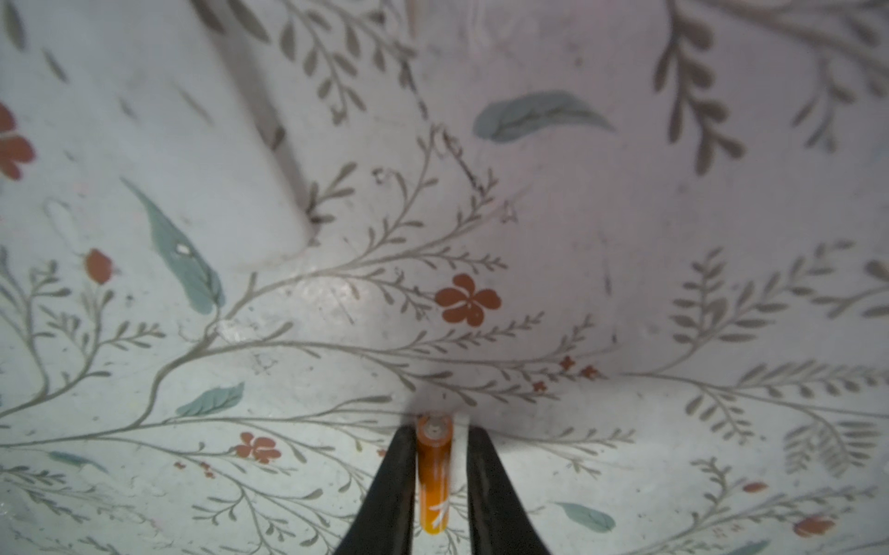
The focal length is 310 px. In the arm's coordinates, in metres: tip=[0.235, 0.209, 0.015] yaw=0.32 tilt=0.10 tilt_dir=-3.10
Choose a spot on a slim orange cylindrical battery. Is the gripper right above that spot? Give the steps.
Slim orange cylindrical battery: at (433, 424)
Spot straight below the gripper: (438, 446)
Error right in the image ≈ -0.002 m
Error up in the image ≈ 0.008 m
Image right, in the arm's axes = (cos(yaw), sin(yaw)) = (cos(0.32), sin(0.32)) = (0.949, 0.315)
Image up, in the arm's axes = (-sin(yaw), cos(yaw)) = (-0.315, 0.949)
Move = error right * image right + error up * image up = -0.002 * (0.949, 0.315) + 0.008 * (-0.315, 0.949) = (-0.004, 0.007) m
New position = tip + move = (0.235, 0.209) + (-0.004, 0.007) = (0.231, 0.216) m
Distance to move = sqrt((-0.004)^2 + 0.007^2) = 0.008 m
Lined up (within 0.02 m)? 0.008 < 0.02, so yes
